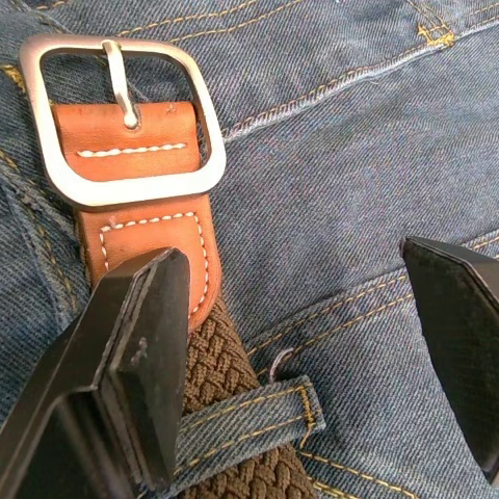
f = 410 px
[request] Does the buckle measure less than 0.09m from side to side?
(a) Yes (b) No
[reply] a
